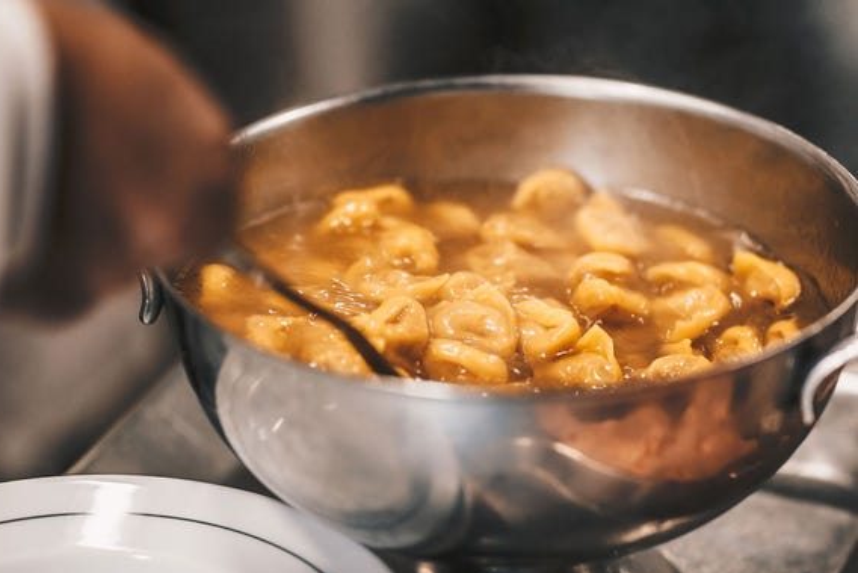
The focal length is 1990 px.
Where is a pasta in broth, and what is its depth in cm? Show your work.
Location: (515, 288)
Edges: (203, 274), (814, 297)
Size in pixels = √((814 - 203)² + (297 - 274)²) = 611 px
Actual size ≈ 28.4 cm
Distance = focal length · actual size / size in pixels = 1990 · 28.4 / 611 = 92.5 cm
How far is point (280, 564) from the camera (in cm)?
78.9
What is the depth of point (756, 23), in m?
1.117
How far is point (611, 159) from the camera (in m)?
1.011
